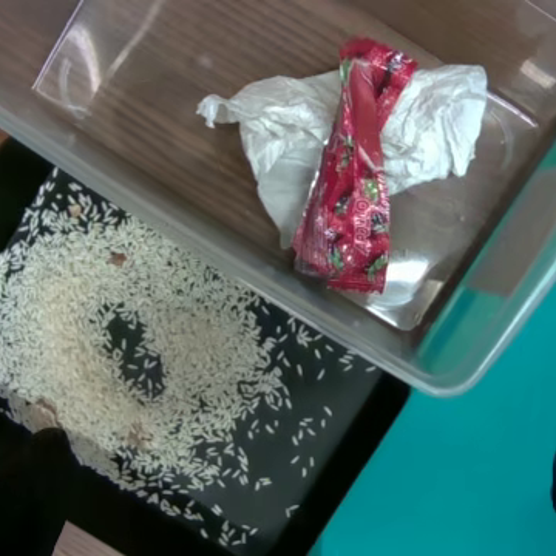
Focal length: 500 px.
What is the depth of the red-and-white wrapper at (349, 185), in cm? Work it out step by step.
Actual size ≈ 13.3 cm
Edges: (335, 289), (371, 40)
Apparent size = √((371 - 335)² + (289 - 40)²) = 252 px
Depth = focal length × actual size / apparent size = 500 × 13.3 / 252 = 26.4 cm
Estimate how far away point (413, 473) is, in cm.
32.4
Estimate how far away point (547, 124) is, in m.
0.311
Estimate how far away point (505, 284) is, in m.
0.244
